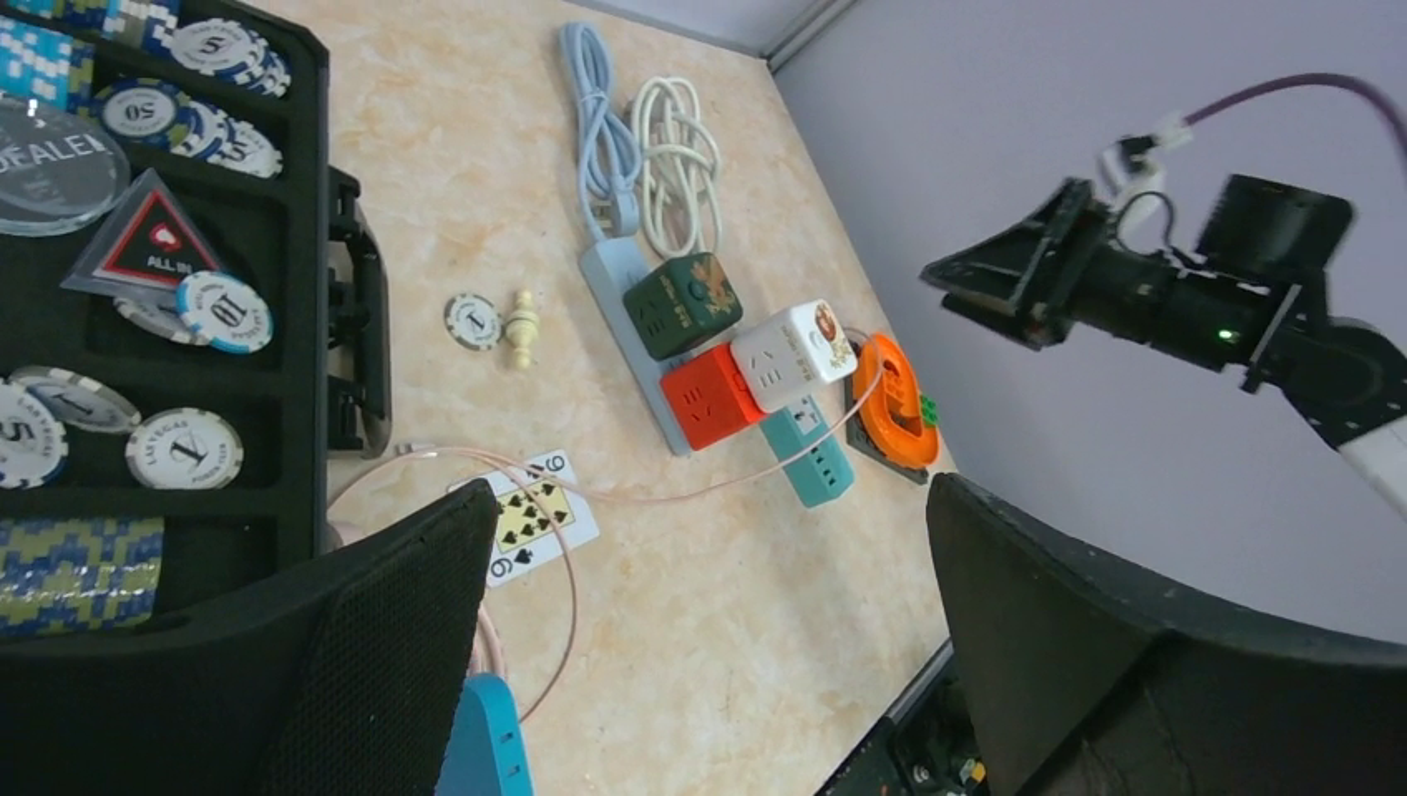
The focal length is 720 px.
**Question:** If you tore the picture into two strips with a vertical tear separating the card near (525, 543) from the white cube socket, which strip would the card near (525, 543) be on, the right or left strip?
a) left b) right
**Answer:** a

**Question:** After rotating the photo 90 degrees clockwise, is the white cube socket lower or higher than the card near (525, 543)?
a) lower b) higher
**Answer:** a

